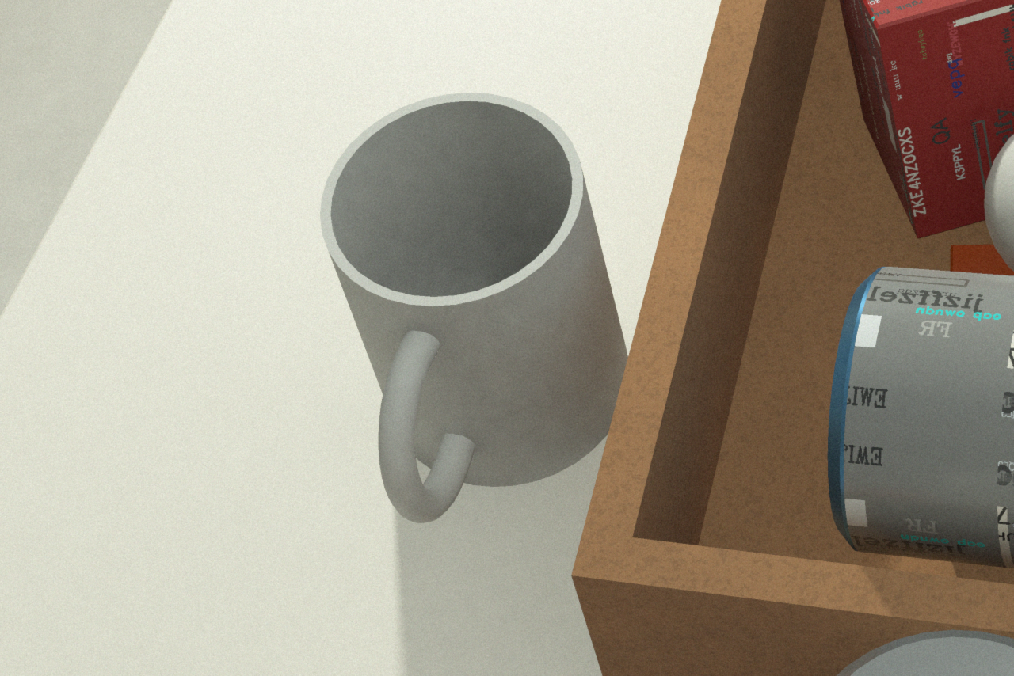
Check: the point at <943, 263> nearer than 20 inches to camera? True or false?
False.
I want to know how far the mug located at <495, 347> is from the camera. (in inches)
Approx. 29.7 inches.
How do the point at <458, 236> and the point at <1013, 434> compare, which is closer to the camera?
The point at <1013, 434>.
How much farther off is the point at <352, 324> than the point at <841, 588> in inches?
Approx. 6.6 inches.
